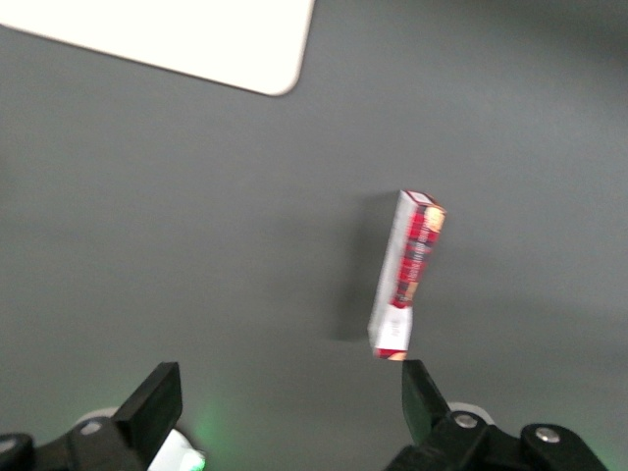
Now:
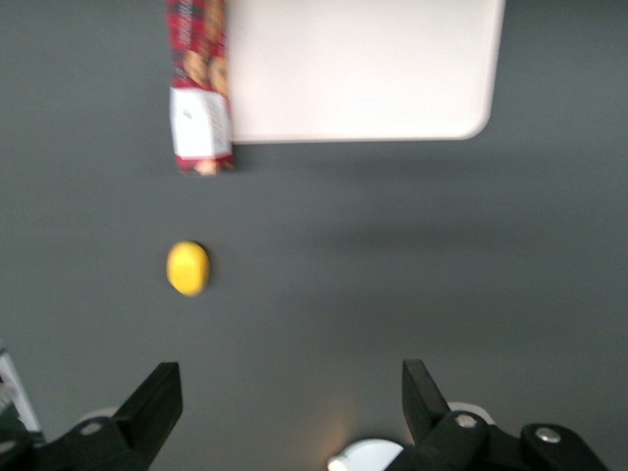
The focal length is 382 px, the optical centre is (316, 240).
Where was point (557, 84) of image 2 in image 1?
[361, 66]
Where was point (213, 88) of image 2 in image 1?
out of view
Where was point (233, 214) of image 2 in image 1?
[16, 115]
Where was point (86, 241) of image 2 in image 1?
out of view
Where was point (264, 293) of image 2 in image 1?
[43, 217]
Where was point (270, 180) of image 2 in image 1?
[65, 86]
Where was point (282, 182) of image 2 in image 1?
[79, 92]
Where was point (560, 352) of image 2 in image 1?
[348, 340]
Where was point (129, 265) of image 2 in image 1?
out of view
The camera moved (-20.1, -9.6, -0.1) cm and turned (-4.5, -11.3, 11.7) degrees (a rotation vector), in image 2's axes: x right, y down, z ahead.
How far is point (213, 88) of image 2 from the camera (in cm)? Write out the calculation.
Same point in image 1: out of view, so can't triangulate
Estimated depth ≈ 46.6 cm
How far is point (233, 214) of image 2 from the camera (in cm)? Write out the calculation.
Same point in image 1: (16, 115)
Lens distortion: small
Corrected for the turn = (16, 115) rotated by (4.5, 11.3, -11.7) degrees = (99, 149)
Parallax in x = 99 - 233 = -134 px
Pixels from centre = 99 - 316 = -217 px
Depth = (focal length × move right - pixels from centre × move ahead) / parallax = (382 × (-20.1) - (-217) × (-0.1)) / (-134) = (-7678.2 - 21.7) / (-134) = -7699.9 / (-134) = 57.5 cm
